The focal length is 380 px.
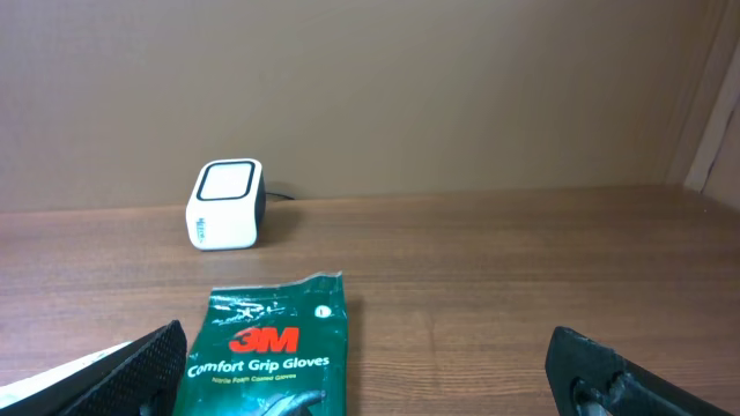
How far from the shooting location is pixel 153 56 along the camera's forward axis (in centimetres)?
53.8

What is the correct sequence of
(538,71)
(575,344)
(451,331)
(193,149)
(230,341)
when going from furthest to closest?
(193,149) > (538,71) > (451,331) > (230,341) > (575,344)

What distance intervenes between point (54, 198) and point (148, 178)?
0.563ft

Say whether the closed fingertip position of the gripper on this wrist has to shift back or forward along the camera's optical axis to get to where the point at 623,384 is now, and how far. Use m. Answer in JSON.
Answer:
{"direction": "back", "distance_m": 0.027}

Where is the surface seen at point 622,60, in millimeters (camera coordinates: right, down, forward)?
(377, -215, 547)

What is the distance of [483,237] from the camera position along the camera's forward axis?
0.497 meters

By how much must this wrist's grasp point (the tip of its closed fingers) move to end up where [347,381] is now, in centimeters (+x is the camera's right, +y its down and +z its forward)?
(-1.5, 10.7, 20.7)

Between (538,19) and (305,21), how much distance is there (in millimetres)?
326

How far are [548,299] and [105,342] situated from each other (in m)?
0.436

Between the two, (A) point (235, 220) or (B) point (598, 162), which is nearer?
(A) point (235, 220)

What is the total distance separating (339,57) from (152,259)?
37.7cm

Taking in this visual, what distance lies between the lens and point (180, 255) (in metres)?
0.486

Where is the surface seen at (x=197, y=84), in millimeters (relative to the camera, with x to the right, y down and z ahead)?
(-253, -182, 557)

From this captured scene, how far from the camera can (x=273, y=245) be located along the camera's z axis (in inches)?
19.70

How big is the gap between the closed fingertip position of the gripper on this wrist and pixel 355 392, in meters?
0.227

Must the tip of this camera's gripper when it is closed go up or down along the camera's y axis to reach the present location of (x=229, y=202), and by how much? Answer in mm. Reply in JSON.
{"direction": "up", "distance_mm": 40}

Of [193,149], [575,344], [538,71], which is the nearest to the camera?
[575,344]

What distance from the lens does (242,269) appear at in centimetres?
45.3

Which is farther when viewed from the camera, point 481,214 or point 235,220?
point 481,214

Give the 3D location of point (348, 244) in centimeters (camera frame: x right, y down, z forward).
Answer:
(-2.4, 5.0, 49.6)

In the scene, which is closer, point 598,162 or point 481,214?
point 481,214

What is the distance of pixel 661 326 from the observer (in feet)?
1.120

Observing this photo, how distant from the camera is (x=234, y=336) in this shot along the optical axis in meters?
0.326

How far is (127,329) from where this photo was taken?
367 millimetres

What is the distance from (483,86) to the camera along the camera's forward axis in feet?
1.842

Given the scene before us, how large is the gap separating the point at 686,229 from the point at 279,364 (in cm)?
54.1

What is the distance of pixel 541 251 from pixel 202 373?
1.286 ft
